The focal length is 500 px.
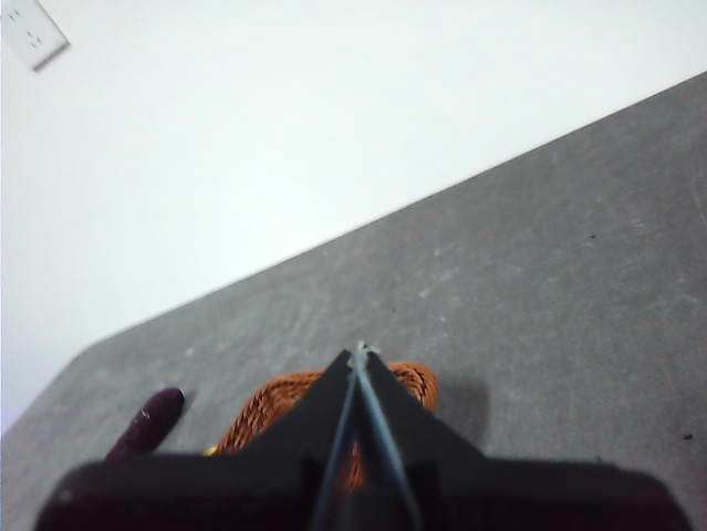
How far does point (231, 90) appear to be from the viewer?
0.72 metres

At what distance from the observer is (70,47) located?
2.368 feet

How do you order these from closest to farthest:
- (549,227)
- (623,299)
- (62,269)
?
(623,299) < (549,227) < (62,269)

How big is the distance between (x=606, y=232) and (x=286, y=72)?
1.530 ft

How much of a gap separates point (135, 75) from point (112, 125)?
0.308 feet

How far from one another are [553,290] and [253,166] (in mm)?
504

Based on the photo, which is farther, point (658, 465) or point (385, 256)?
point (385, 256)

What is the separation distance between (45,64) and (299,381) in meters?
0.65

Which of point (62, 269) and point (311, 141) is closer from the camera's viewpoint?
point (311, 141)

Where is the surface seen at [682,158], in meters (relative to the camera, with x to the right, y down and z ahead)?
(0.342, -0.111, 0.515)

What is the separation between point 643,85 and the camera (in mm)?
644

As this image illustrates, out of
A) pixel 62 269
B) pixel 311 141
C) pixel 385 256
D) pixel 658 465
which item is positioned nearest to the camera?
pixel 658 465

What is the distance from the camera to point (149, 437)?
1.851 ft

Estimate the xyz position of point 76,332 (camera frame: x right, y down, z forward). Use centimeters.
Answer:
(-55.8, 13.5, 102.3)

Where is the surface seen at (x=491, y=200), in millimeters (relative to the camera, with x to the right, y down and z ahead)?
(184, -86, 659)

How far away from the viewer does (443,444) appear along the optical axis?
0.08 m

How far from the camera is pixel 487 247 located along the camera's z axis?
0.57m

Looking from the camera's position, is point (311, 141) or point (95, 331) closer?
point (311, 141)

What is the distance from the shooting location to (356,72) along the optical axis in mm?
683

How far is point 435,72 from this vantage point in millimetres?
668

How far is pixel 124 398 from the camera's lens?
0.75 meters

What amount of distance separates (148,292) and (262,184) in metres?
0.33

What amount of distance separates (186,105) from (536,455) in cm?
66.0
